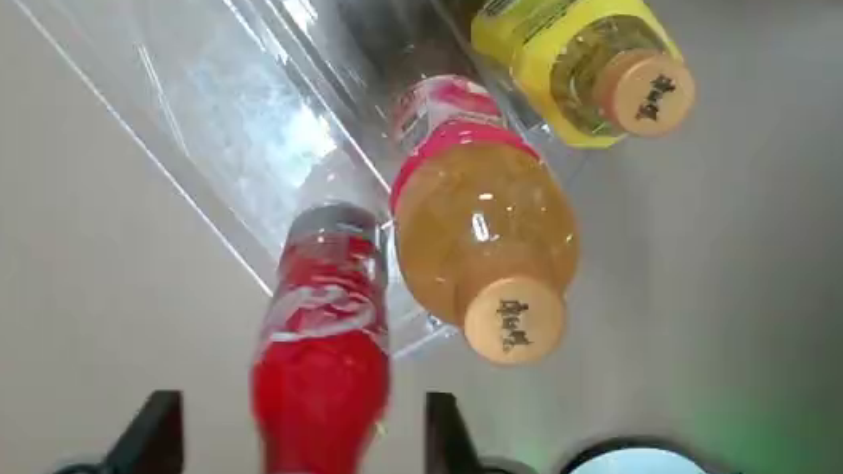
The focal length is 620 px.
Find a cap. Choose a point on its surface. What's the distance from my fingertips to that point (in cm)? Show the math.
Where the fingertips would meet: at (306, 417), depth: about 15.6 cm
Cap: at (644, 88), depth: about 21.9 cm
Forward = object depth - fingertip depth = 21.9 - 15.6 = 6.3 cm
Right of the fingertips: about 11.7 cm
Down from the fingertips: about -9.6 cm
Straight-line distance = sqrt(forward^2 + right^2 + down^2) = sqrt(6.3^2 + 11.7^2 + (-9.6)^2) = 16.4 cm
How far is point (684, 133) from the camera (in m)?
0.44
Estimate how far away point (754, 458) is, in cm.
55.2
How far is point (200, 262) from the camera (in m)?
0.51
